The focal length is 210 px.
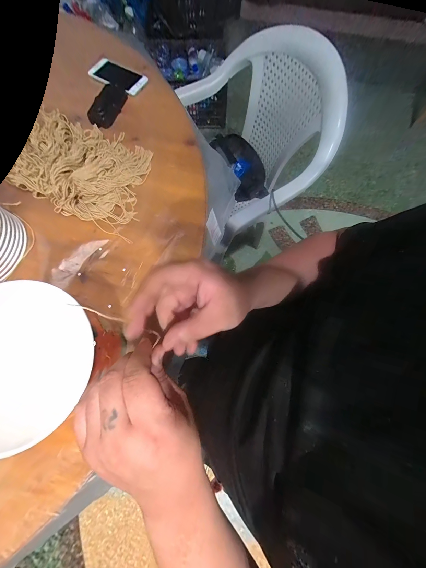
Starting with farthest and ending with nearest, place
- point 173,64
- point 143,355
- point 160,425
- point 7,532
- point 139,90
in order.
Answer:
1. point 173,64
2. point 139,90
3. point 7,532
4. point 143,355
5. point 160,425

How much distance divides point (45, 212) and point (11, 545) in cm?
48.6

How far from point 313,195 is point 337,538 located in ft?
4.883

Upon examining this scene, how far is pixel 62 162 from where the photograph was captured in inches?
14.36

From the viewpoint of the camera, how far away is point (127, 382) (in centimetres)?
16.7

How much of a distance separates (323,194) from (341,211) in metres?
0.160

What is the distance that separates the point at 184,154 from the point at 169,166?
38 millimetres

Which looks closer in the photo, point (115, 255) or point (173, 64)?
point (115, 255)

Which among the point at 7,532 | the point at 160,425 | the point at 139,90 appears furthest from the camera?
the point at 139,90

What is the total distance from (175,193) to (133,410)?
1.228ft

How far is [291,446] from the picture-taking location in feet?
0.686

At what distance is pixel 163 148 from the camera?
437mm

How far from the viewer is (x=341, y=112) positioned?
0.599 meters

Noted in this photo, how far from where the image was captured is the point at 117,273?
14.43 inches

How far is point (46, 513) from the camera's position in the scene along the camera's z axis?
10.89 inches

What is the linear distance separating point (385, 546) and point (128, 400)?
20.4cm

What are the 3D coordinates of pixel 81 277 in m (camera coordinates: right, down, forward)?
(-0.231, -0.012, 0.365)

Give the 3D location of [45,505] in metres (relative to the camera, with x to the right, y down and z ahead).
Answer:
(-0.224, 0.296, 0.278)

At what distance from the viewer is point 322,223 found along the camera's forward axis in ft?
4.234

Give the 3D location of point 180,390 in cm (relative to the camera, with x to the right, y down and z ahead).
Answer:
(-3.2, 10.8, 21.0)

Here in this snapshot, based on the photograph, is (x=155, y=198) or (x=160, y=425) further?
(x=155, y=198)

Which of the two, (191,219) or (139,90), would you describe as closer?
(191,219)

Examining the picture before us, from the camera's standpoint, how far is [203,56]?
106.6 centimetres
